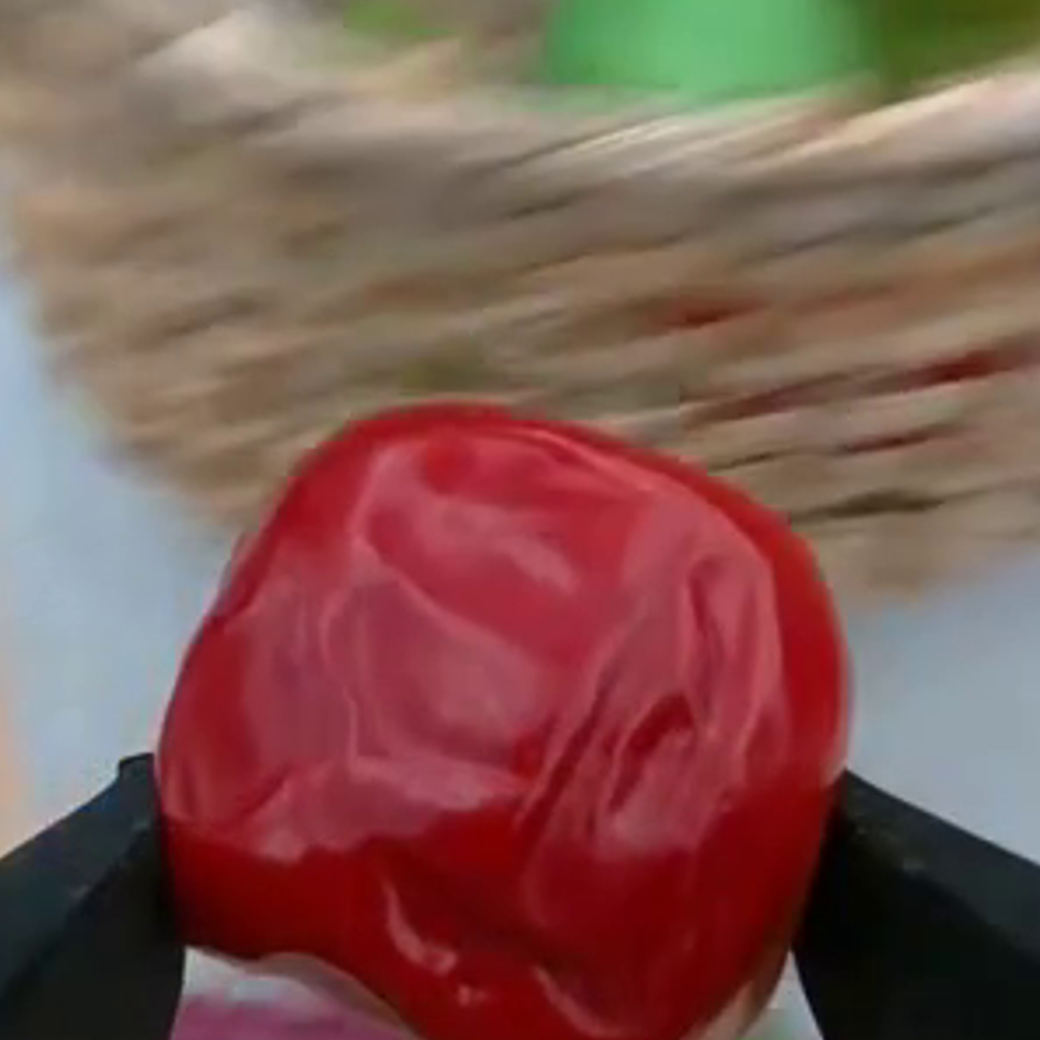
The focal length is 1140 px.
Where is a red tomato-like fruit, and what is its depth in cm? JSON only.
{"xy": [512, 705], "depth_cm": 8.2}
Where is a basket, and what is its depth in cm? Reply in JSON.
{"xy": [933, 302], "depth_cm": 12.4}
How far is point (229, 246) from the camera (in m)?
0.134
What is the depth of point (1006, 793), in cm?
25.2
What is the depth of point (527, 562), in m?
0.086
